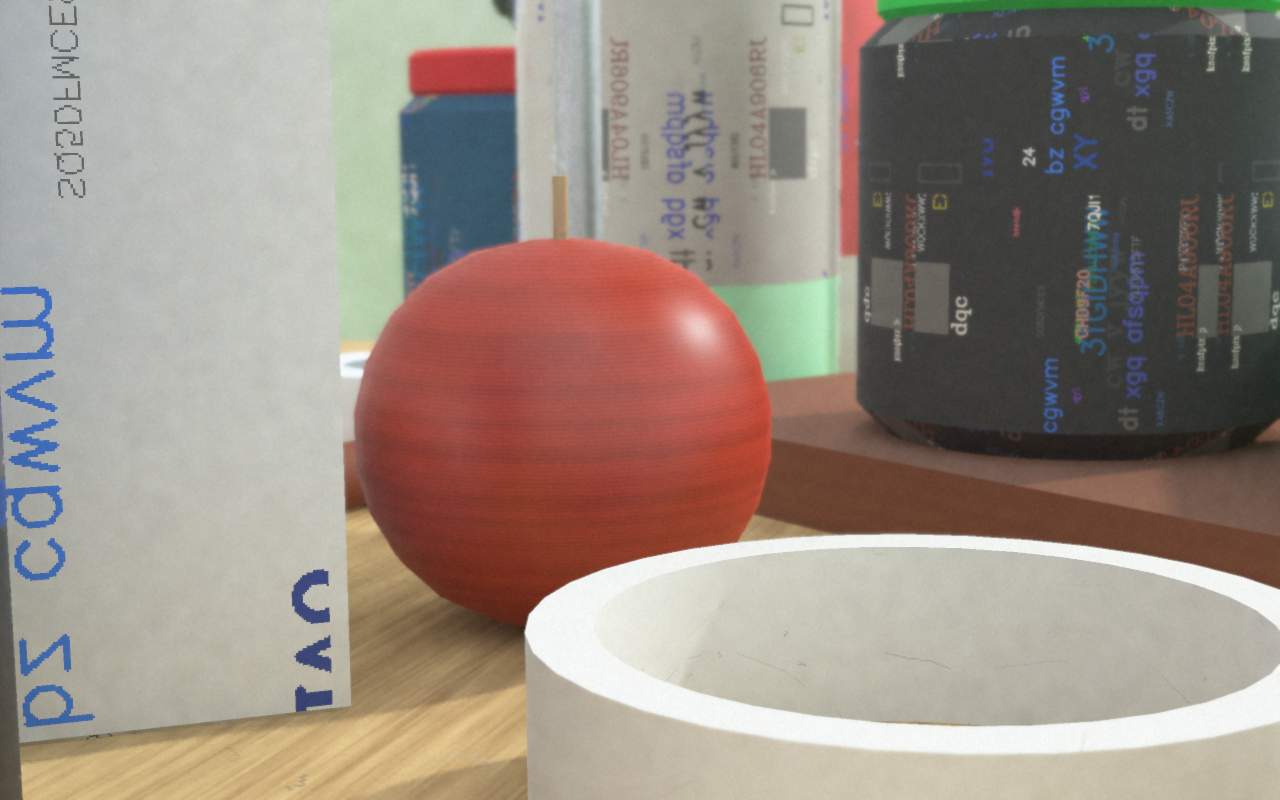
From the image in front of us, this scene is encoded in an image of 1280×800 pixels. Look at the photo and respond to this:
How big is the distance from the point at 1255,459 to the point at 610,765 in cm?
20.8

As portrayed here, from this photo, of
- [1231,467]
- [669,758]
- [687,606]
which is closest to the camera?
[669,758]

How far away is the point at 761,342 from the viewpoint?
48.0cm

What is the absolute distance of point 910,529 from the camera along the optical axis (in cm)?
35.0

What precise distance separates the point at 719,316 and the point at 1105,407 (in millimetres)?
93

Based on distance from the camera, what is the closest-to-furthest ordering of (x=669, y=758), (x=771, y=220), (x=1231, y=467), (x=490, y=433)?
(x=669, y=758)
(x=490, y=433)
(x=1231, y=467)
(x=771, y=220)

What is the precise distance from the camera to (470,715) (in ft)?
0.837

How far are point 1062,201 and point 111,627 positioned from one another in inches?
7.34

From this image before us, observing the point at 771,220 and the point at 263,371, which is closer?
the point at 263,371

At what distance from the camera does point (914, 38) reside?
0.354 m

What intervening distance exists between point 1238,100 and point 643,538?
0.148 meters

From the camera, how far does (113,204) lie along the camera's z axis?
238mm

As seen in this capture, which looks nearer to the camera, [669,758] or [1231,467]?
[669,758]

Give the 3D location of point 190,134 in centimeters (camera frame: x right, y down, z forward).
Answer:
(-5.8, -3.4, 24.0)

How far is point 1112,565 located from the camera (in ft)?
0.775

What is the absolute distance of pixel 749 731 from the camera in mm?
172

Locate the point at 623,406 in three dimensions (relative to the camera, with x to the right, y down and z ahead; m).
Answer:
(-0.002, 0.001, 0.271)

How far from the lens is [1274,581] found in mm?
287

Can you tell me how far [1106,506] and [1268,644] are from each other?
0.103m

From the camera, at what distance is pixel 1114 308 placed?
0.341 meters

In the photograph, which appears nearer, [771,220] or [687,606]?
[687,606]

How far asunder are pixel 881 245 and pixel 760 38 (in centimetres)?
11.9

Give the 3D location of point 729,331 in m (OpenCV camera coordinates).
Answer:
(0.014, -0.011, 0.289)
